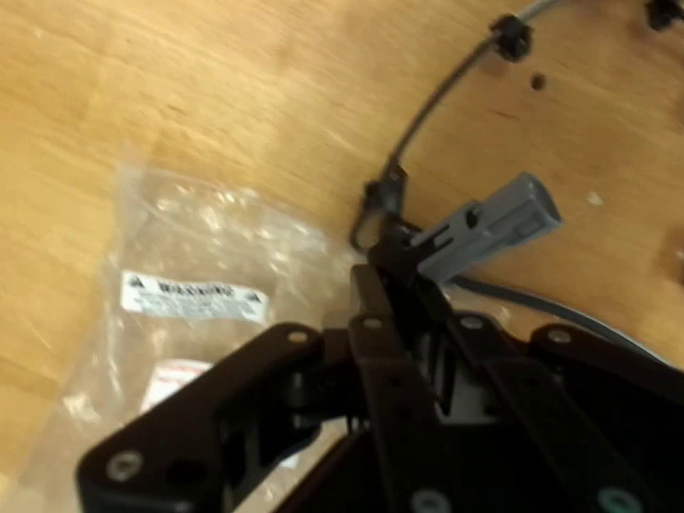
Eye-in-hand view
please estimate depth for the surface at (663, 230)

33.8 centimeters.

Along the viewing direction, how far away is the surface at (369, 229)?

33.3 centimeters.

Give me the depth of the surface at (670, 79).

32.6 centimeters.

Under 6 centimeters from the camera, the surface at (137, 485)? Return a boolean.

False

